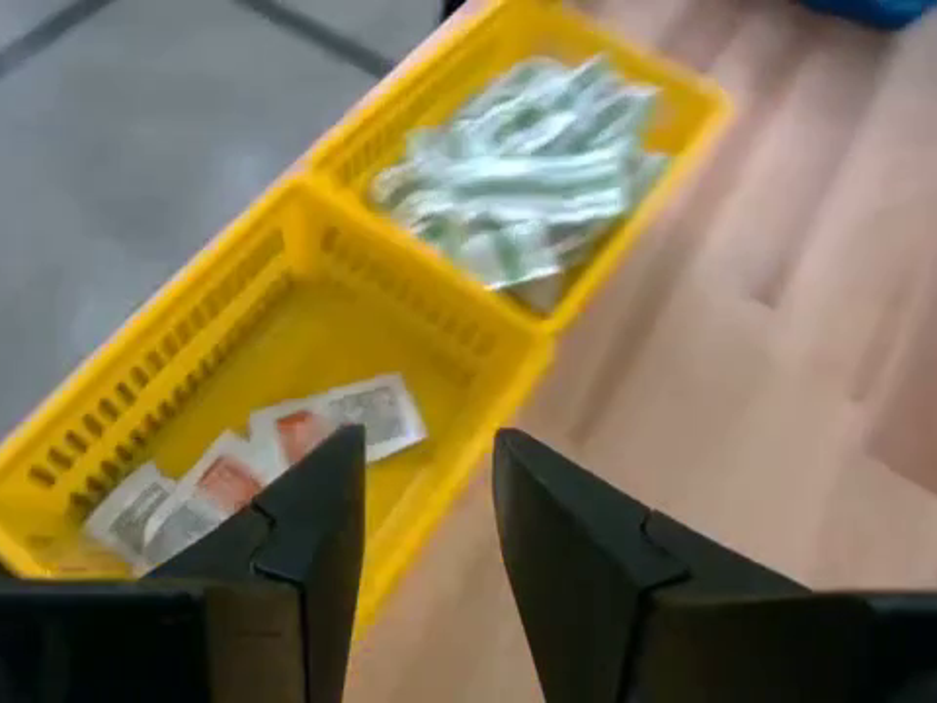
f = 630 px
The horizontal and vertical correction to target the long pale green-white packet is 4.3 cm to the right and 3.5 cm up.
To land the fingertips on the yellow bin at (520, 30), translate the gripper 5.5 cm to the right, 9.9 cm up and 23.2 cm forward.
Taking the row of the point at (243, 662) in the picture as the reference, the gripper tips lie above it.
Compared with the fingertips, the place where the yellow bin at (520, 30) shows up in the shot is higher.
